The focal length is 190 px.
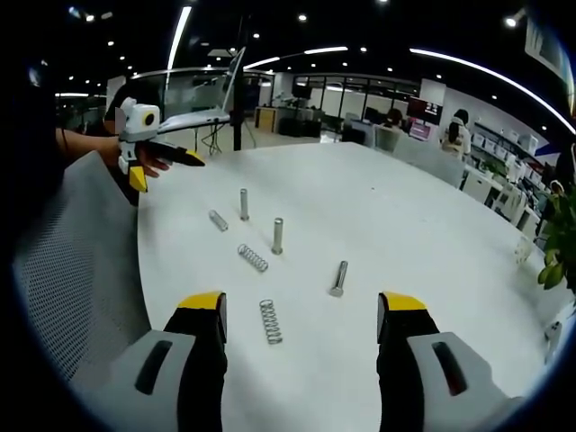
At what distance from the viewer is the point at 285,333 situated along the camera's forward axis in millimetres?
176

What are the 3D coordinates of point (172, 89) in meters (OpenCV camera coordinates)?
(-3.510, -3.568, 3.756)

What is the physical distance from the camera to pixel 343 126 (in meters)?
4.664

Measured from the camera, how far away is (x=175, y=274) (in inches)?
8.52

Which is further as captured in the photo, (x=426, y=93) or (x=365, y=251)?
(x=426, y=93)

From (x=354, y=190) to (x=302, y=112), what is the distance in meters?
5.151

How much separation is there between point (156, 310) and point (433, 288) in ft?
1.301

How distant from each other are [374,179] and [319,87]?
5.656 metres

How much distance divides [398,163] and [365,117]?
13.523 ft

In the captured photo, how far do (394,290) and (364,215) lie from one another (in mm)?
198

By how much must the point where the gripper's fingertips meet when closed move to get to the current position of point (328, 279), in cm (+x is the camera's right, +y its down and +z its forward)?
(4.0, 2.6, 12.1)

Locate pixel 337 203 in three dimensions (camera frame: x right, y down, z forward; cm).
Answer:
(9.9, -2.4, 43.3)

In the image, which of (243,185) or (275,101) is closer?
(243,185)

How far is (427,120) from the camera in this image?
8.610ft

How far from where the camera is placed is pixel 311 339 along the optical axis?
172mm

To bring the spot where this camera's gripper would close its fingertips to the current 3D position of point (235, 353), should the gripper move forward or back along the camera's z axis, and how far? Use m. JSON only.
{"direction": "forward", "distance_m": 0.023}

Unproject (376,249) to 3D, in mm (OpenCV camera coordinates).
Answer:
(141, 61, 307)

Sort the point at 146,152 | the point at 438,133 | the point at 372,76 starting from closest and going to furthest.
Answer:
the point at 146,152 → the point at 438,133 → the point at 372,76

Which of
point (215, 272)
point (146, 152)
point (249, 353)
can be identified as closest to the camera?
point (249, 353)

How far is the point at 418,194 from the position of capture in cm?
56.5

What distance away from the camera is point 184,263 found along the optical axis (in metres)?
0.237

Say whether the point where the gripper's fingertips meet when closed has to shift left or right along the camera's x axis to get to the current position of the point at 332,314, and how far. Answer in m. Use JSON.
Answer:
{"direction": "right", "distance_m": 0.040}

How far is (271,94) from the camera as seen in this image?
16.872ft

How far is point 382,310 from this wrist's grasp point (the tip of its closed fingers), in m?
0.061

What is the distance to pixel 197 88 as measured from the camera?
13.202 feet

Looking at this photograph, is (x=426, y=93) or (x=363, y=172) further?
(x=426, y=93)

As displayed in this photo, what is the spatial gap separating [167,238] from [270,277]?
19.0 centimetres
